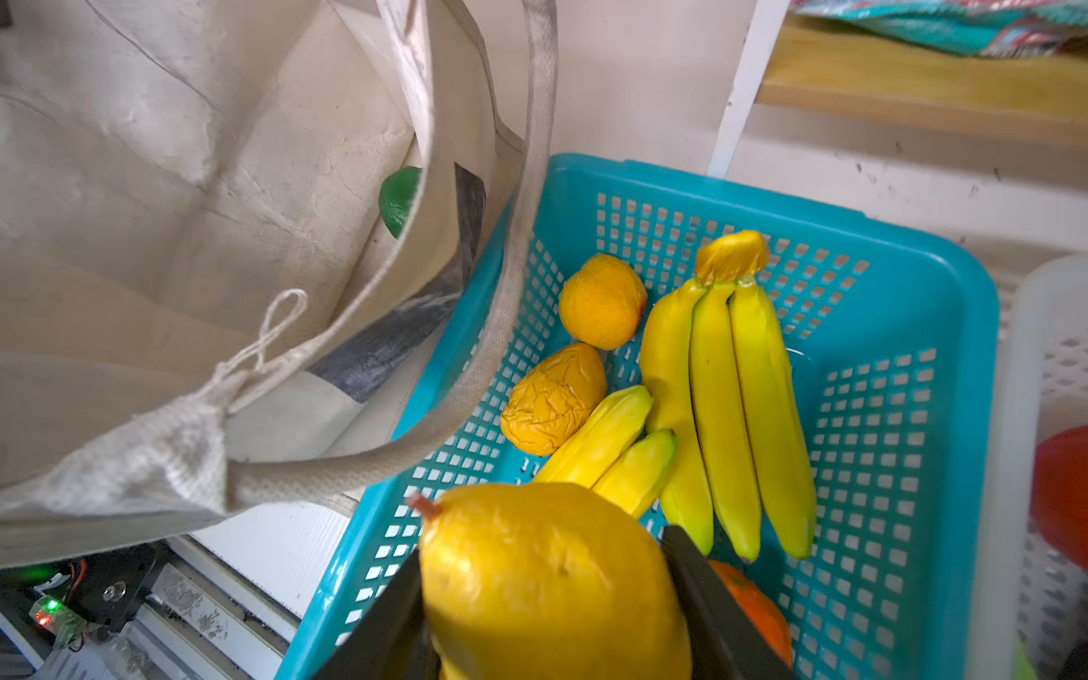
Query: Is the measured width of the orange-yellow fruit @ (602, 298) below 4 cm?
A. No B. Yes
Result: A.
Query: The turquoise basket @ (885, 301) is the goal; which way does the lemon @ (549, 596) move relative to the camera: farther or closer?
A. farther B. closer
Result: A.
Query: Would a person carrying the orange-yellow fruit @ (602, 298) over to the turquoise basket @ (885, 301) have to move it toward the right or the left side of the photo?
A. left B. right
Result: B.
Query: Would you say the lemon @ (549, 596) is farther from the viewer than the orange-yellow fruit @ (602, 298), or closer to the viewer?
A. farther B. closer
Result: B.
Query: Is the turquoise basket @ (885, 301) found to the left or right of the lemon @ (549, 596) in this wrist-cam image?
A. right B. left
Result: A.
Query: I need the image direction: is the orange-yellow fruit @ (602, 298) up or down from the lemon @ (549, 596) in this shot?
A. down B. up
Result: B.
